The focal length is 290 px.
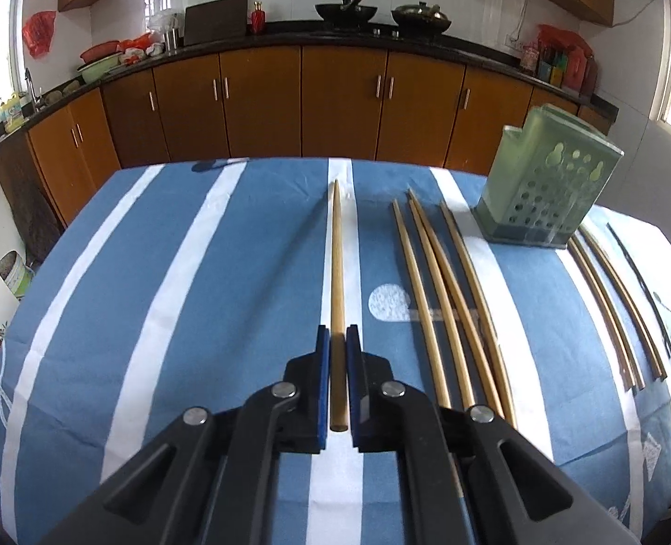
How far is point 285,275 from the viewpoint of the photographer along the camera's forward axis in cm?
21.9

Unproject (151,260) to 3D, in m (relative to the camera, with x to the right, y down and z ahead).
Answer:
(-0.166, -0.010, 0.221)

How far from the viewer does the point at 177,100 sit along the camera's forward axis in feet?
3.55

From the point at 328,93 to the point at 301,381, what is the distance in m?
1.34

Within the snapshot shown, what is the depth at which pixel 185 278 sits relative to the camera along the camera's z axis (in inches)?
8.31

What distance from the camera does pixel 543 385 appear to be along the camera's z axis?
159mm

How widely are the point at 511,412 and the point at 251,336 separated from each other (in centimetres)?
18.0

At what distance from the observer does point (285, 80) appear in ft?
3.51

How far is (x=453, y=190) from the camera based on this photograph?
1.049ft

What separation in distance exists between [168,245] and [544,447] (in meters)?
0.34

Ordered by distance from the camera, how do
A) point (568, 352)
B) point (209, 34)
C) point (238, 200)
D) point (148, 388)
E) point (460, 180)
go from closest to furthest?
point (148, 388), point (568, 352), point (238, 200), point (460, 180), point (209, 34)

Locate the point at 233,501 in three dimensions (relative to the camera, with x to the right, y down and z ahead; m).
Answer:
(-0.020, 0.045, 0.040)

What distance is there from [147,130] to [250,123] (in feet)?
2.02

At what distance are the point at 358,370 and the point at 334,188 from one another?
24.0 centimetres

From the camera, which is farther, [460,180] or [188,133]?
[188,133]

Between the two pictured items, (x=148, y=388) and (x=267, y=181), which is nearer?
(x=148, y=388)

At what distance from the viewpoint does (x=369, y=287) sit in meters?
0.22

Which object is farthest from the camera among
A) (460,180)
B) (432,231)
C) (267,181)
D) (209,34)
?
(209,34)

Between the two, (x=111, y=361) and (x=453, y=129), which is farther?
(x=453, y=129)

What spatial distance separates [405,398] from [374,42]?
134.8cm

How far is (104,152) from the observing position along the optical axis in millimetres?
1128

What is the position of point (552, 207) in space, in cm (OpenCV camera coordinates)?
(21.9, -6.4, 22.4)

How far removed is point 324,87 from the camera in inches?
43.56
